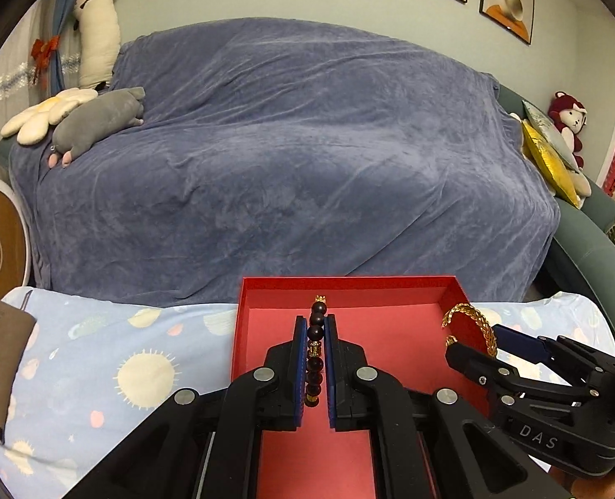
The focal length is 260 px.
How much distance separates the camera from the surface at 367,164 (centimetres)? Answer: About 63.5 centimetres
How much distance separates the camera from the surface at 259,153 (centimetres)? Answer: About 61.5 centimetres
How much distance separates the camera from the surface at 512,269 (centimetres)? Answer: About 74.0 centimetres
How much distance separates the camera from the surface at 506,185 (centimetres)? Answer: About 70.9 centimetres
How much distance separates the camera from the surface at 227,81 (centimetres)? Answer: About 80.3 centimetres
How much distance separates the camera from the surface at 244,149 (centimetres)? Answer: About 62.2 centimetres
